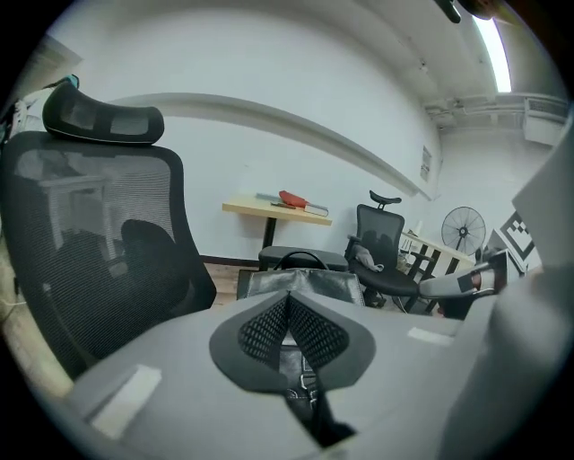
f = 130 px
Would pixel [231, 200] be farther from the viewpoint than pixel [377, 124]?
no
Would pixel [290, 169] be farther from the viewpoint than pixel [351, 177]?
no
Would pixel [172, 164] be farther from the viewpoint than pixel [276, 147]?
no
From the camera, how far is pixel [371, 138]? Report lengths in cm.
114.4 cm
